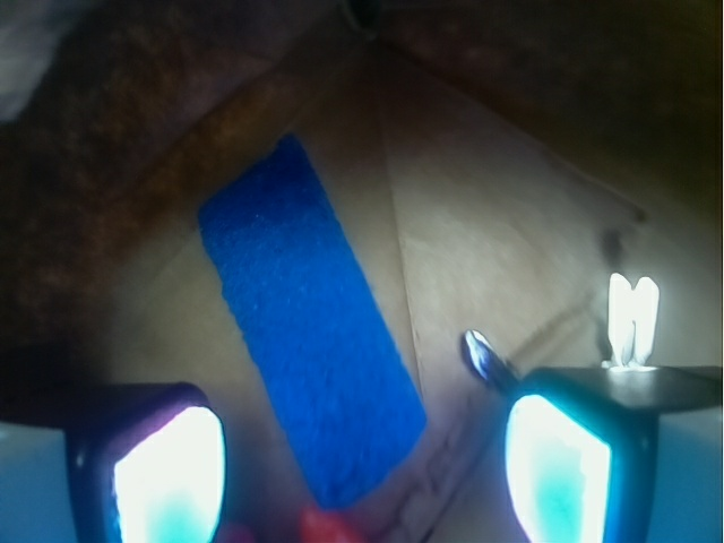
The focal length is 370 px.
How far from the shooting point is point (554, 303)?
0.308ft

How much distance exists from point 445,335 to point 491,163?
0.160ft

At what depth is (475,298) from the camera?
96mm

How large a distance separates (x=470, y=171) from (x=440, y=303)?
0.037m

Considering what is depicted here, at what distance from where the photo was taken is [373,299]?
0.098 meters

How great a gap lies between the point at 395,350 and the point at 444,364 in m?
0.013

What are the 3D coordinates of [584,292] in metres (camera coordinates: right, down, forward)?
(0.062, 0.004, 0.093)

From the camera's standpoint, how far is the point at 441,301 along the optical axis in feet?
0.319

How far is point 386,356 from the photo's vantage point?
0.313 ft

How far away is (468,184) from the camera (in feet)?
0.330

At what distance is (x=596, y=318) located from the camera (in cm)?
9.1

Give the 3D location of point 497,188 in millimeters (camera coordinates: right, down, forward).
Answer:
(41, -24, 100)

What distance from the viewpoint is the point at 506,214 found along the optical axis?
99 mm

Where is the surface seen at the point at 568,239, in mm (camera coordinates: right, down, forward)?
(59, -10, 96)

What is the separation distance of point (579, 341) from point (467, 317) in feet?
0.094

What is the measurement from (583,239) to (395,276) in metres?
0.051

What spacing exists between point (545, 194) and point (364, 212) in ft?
0.161

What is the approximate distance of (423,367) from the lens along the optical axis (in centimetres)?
9.6
